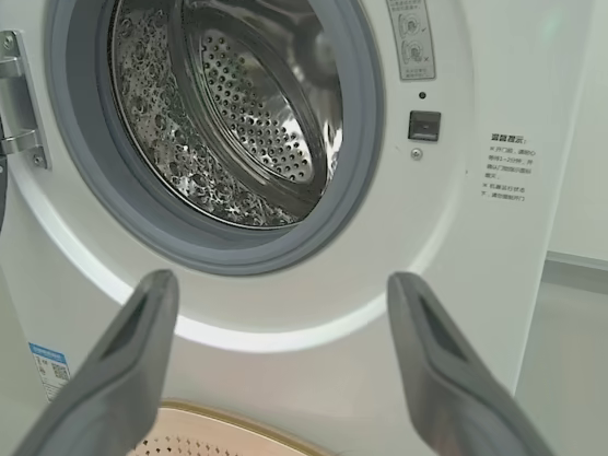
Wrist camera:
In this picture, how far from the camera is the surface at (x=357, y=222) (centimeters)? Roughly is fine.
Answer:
Roughly 44cm
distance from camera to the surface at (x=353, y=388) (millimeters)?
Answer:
Roughly 484mm
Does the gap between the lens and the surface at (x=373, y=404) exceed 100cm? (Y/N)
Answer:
N
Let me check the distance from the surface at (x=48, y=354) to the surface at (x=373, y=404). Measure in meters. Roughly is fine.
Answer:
Roughly 0.43m
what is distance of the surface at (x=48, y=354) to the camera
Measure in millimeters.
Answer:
Roughly 654mm
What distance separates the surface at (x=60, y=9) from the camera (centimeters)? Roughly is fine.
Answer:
Roughly 47cm
